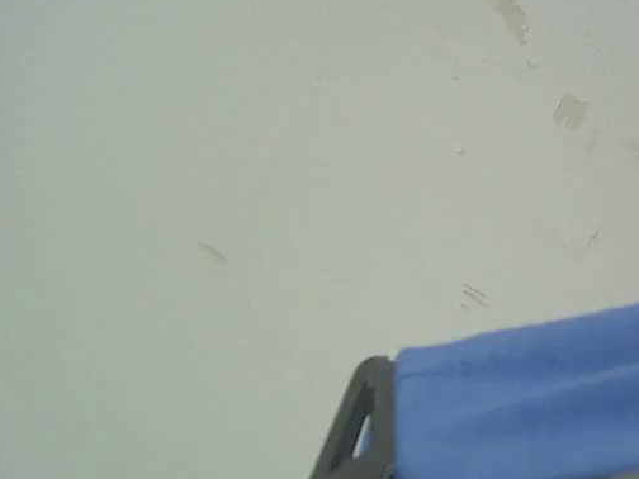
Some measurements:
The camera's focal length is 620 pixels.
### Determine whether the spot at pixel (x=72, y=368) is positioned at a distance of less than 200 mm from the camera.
No

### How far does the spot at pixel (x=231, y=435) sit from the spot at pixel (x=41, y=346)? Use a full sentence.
The actual distance between the spot at pixel (x=41, y=346) and the spot at pixel (x=231, y=435) is close to 94 mm.

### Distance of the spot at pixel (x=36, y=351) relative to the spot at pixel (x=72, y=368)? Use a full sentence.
From the spot at pixel (x=72, y=368) to the spot at pixel (x=36, y=351) it is 17 mm.

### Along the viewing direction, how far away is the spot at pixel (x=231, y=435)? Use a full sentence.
The z-distance from the camera to the spot at pixel (x=231, y=435) is 304 mm.

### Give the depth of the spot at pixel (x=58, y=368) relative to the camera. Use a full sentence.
Seen from the camera, the spot at pixel (x=58, y=368) lies at a depth of 301 mm.

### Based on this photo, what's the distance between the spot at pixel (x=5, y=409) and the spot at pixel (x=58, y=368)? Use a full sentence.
The distance separating the spot at pixel (x=5, y=409) and the spot at pixel (x=58, y=368) is roughly 28 mm.

